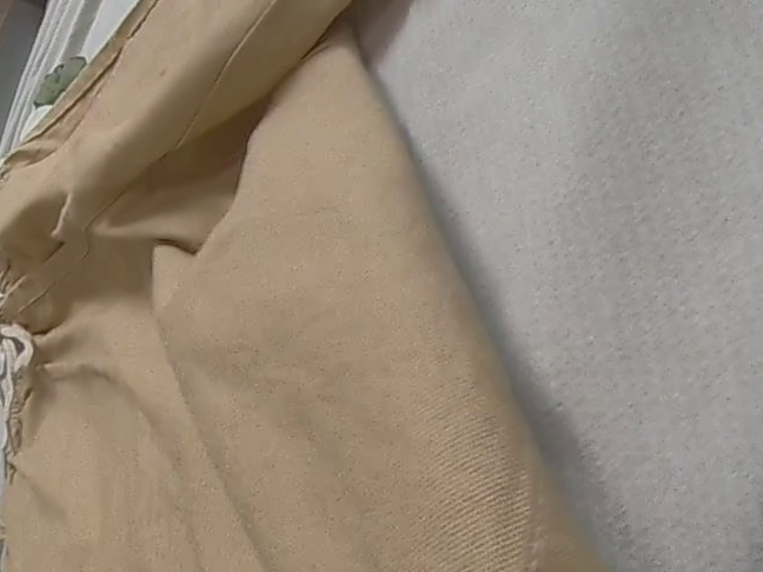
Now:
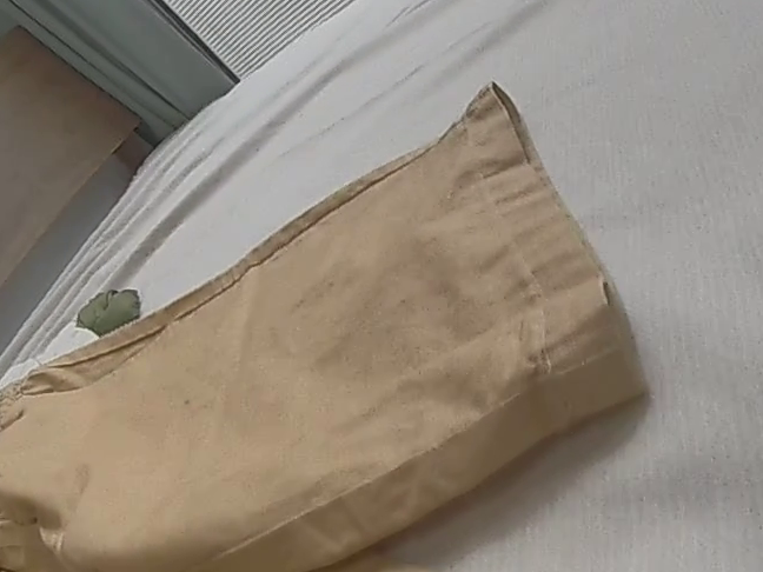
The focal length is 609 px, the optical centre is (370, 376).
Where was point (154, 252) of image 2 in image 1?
[92, 20]
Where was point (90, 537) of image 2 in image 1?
[99, 152]
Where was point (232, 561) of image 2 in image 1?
[243, 63]
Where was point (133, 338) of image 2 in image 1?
[93, 78]
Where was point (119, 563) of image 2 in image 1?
[133, 146]
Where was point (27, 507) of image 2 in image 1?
[36, 222]
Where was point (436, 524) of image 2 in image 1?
out of view
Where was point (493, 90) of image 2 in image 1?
out of view
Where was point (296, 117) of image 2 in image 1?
out of view
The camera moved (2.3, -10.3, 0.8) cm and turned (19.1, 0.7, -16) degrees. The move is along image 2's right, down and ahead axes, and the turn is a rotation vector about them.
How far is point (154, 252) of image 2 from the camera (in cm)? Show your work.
Match in image 1: (92, 20)
Lens distortion: too large to triangulate
Depth ≈ 66.7 cm
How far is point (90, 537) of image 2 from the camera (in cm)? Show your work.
Match in image 1: (99, 152)
Lens distortion: too large to triangulate
Depth ≈ 22.9 cm
